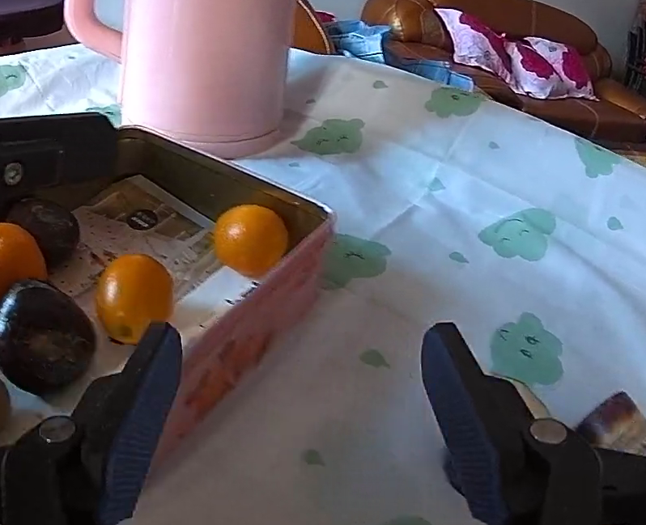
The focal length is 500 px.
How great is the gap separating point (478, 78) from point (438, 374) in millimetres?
2148

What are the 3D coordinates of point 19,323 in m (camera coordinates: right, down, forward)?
(-0.115, 0.026, 0.163)

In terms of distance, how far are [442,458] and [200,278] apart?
147 millimetres

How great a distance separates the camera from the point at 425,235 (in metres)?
0.328

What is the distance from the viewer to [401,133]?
0.400 metres

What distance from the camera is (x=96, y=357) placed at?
0.633 ft

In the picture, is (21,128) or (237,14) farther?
(237,14)

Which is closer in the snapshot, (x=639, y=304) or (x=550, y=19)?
(x=639, y=304)

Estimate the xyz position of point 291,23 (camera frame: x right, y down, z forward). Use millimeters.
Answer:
(-24, -184, 354)

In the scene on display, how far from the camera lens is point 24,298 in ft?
0.548

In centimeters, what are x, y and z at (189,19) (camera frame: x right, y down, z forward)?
(-9.3, -16.8, 30.8)

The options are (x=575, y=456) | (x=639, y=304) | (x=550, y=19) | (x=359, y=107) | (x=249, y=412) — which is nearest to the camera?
(x=575, y=456)

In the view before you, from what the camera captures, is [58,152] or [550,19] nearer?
[58,152]

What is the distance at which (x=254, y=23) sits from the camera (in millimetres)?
318

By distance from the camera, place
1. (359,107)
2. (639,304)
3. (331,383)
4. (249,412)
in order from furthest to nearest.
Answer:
(359,107), (639,304), (331,383), (249,412)

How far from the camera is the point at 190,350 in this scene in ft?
0.515

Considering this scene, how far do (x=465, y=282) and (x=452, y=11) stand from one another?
96.27 inches

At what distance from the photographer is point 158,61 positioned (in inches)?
12.89

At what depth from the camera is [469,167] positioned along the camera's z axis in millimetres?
378

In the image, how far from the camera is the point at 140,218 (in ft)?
0.916

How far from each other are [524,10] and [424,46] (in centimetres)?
99.7

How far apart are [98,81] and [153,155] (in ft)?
0.674

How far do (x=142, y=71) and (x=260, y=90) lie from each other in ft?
0.304
